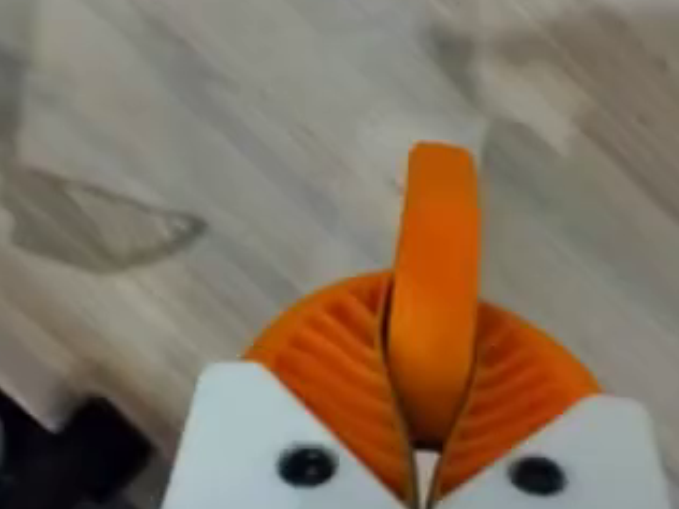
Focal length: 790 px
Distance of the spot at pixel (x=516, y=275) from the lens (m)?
0.36 metres

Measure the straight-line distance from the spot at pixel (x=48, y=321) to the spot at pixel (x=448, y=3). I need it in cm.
26 centimetres

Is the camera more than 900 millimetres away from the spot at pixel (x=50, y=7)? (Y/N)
N

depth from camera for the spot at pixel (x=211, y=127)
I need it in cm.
38 centimetres

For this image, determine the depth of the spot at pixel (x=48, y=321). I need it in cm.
43 centimetres

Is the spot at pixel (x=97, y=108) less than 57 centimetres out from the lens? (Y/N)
Y

